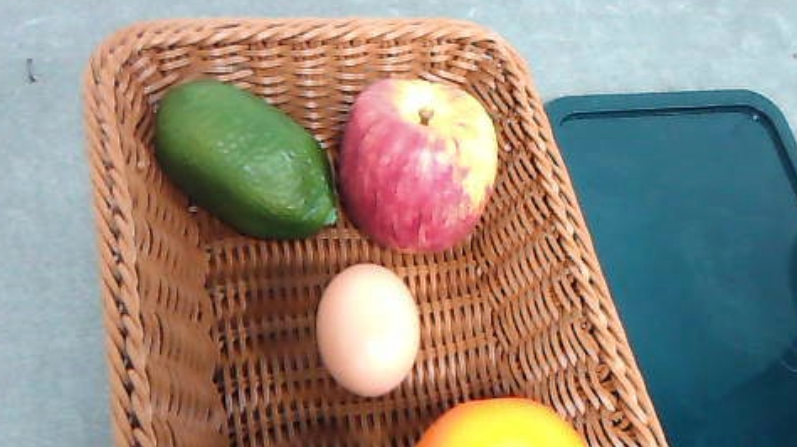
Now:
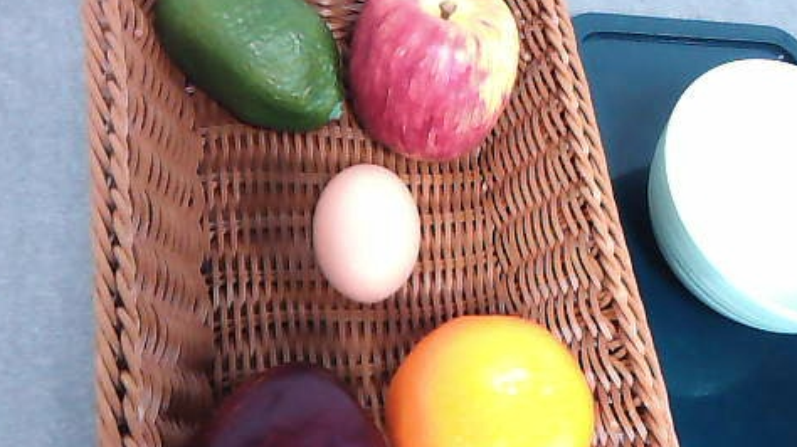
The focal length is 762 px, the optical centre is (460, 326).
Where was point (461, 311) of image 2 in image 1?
[466, 394]
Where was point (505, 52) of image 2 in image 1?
[483, 149]
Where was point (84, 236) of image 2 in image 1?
[100, 359]
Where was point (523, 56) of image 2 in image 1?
[504, 147]
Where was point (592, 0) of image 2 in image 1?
[567, 84]
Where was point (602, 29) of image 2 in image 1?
[578, 110]
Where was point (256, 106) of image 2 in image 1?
[255, 220]
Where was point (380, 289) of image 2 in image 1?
[386, 382]
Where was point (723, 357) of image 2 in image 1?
[731, 414]
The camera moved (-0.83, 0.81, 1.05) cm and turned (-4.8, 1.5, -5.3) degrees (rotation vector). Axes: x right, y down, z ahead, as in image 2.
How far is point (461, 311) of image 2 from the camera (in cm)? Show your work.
Match in image 1: (466, 394)
Lens distortion: small
Corrected for the turn = (466, 394) rotated by (4.8, -1.5, 5.3) degrees = (443, 329)
Disparity in x = 443 - 461 = -18 px
Pixels from centre = 443 - 460 = -17 px
Depth = (focal length * move right - pixels from centre * move ahead) / disparity = (762 * (-0.83) - (-17) * 1.05) / (-18) = (-632.46 - (-17.85)) / (-18) = -614.61 / (-18) = 34.1 cm
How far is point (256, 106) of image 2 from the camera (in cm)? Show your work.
Match in image 1: (255, 220)
Lens distortion: small
Corrected for the turn = (255, 220) rotated by (4.8, -1.5, 5.3) degrees = (244, 133)
Disparity in y = 133 - 106 = 27 px
Pixels from centre = 133 - 326 = -193 px
Depth = (focal length * move down - pixels from centre * move ahead) / disparity = (762 * 0.81 - (-193) * 1.05) / 27 = (617.22 - (-202.65)) / 27 = 819.87 / 27 = 30.4 cm
